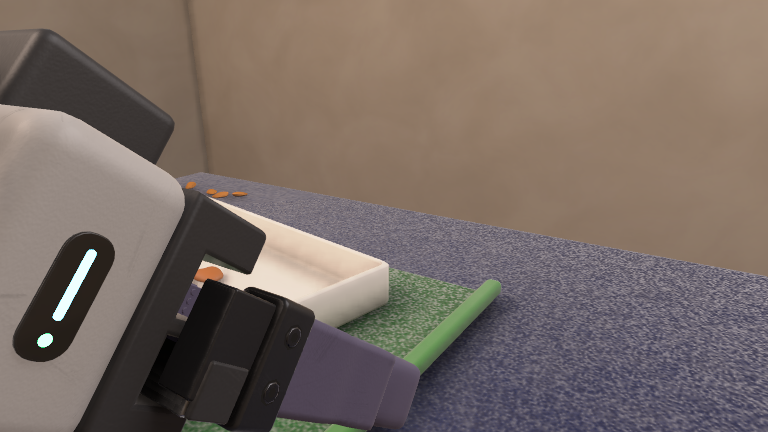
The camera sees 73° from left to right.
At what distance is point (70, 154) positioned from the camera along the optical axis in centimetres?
7.1

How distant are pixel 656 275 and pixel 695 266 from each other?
73 mm

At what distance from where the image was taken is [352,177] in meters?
2.349

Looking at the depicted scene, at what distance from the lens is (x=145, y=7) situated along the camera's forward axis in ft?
8.074

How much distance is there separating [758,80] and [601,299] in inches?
48.00

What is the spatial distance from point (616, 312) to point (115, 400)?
2.012ft

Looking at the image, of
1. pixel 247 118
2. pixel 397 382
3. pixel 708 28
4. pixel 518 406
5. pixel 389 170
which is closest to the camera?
pixel 397 382

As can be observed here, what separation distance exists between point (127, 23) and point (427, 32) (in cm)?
144.5

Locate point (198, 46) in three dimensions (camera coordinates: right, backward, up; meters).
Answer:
(-0.965, -2.684, 0.881)

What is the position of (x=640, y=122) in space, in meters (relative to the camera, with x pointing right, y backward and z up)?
(0.812, -1.633, 0.296)

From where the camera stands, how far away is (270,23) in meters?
2.370

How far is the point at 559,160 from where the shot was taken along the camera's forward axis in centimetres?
180.8

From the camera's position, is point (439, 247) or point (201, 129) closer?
point (439, 247)

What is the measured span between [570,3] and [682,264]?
3.943 ft

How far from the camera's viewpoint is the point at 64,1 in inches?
85.36

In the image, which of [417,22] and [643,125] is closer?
[643,125]

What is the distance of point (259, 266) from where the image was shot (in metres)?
0.682

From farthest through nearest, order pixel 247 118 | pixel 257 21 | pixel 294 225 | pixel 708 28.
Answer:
pixel 247 118, pixel 257 21, pixel 708 28, pixel 294 225

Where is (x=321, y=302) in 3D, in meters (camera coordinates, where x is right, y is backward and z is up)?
(-0.062, -0.512, -0.086)

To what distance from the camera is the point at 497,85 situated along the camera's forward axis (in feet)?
6.095

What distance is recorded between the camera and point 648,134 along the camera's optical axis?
5.348 ft

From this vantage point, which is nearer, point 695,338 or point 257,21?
point 695,338

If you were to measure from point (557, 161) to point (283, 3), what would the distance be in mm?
1385
